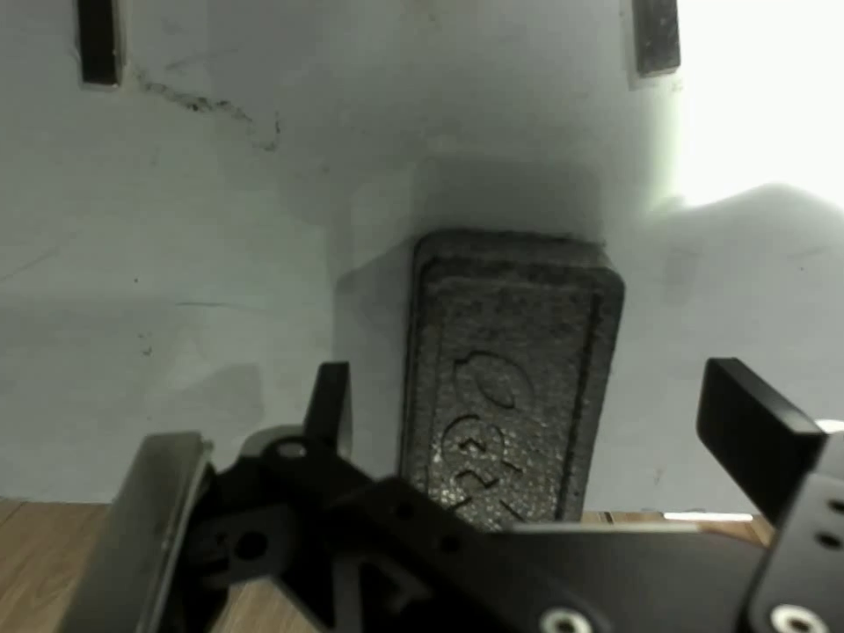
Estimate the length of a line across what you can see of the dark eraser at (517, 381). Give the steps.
True size ≈ 4.8 cm
Endpoints: (404, 371), (605, 389)
Apparent size = √((605 − 404)² + (389 − 371)²) = 202 px
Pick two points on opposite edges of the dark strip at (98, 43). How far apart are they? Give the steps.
True size ≈ 1.2 cm
Endpoints: (77, 45), (120, 42)
Apparent size = √((120 − 77)² + (45 − 42)²) = 43 px
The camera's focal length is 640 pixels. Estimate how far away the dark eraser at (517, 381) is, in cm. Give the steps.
Distance from the camera = focal length × true size / apparent size = 640 × 4.8 / 202 = 15.2 cm
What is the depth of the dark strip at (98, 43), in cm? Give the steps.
Distance from the camera = focal length × true size / apparent size = 640 × 1.2 / 43 = 17.9 cm
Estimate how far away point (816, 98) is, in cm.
15.8
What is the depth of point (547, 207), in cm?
17.2
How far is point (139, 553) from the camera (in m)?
0.087
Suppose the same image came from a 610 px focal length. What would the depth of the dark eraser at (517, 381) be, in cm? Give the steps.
Distance from the camera = focal length × true size / apparent size = 610 × 4.8 / 202 = 14.5 cm
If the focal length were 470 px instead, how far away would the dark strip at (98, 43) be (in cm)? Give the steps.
Distance from the camera = focal length × true size / apparent size = 470 × 1.2 / 43 = 13.1 cm
